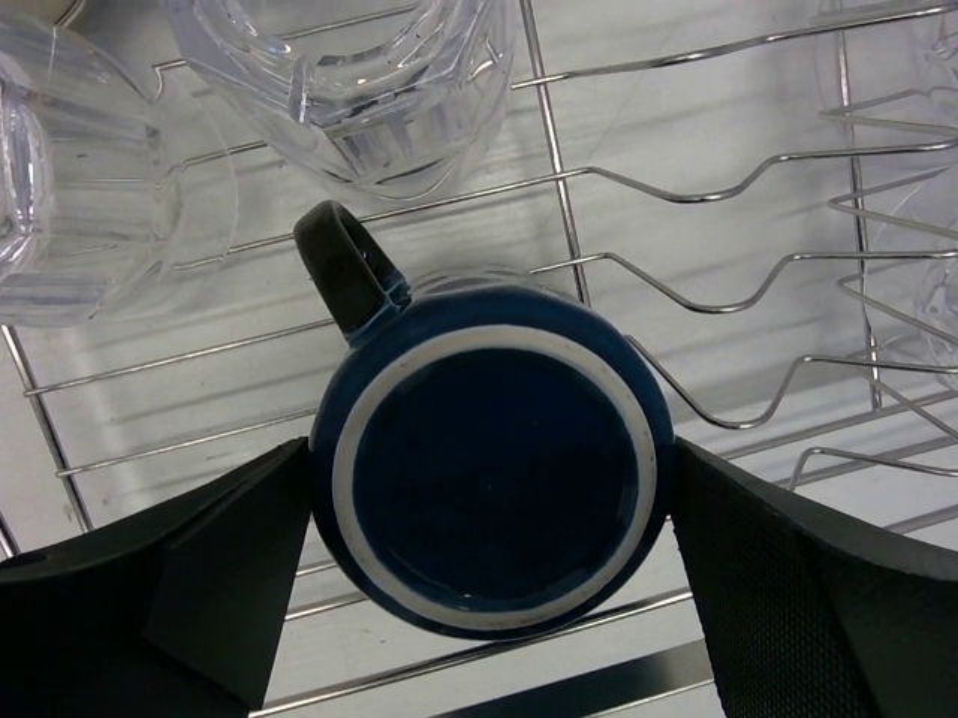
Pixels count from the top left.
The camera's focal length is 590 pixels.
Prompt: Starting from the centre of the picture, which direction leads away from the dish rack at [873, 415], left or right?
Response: left

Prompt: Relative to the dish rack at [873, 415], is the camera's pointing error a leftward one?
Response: yes

